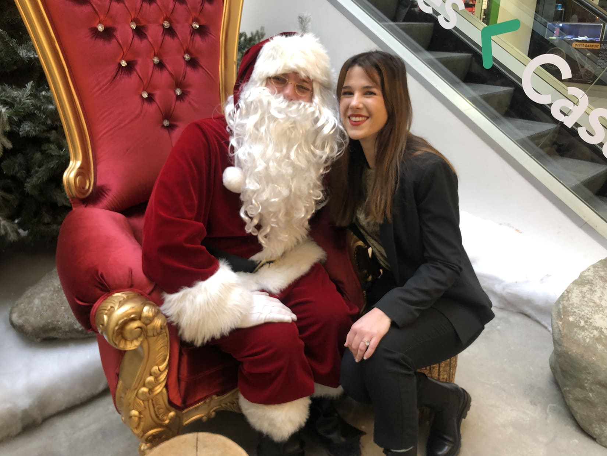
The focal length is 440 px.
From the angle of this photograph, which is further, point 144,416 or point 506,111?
point 506,111

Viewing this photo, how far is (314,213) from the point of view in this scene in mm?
1520

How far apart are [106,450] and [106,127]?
1.09m

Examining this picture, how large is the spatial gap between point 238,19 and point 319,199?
846mm

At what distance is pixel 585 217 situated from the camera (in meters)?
2.21

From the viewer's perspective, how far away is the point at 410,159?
1.22m

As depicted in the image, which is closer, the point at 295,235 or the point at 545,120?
the point at 295,235

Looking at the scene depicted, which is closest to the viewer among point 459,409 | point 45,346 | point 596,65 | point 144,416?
point 144,416

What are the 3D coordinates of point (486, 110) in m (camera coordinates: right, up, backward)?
(1.02, 0.65, -2.43)

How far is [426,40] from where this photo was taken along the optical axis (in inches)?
103

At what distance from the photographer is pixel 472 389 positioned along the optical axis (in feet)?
5.60

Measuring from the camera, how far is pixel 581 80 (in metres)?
2.12

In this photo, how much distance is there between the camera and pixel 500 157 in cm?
236

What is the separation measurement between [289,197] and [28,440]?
4.05ft

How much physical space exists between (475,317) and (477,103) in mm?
1581

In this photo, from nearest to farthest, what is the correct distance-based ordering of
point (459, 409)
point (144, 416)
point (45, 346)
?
point (144, 416) < point (459, 409) < point (45, 346)

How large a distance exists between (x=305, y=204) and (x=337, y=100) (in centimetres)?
35

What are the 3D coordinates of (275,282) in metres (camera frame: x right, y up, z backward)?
(-0.09, -0.17, -1.36)

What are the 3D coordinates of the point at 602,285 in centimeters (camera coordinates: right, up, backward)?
(110, -21, -160)

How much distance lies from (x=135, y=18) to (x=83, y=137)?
1.55ft

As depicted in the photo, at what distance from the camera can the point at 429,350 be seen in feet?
3.98

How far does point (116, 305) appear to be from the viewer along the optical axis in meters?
1.02

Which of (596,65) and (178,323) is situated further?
(596,65)
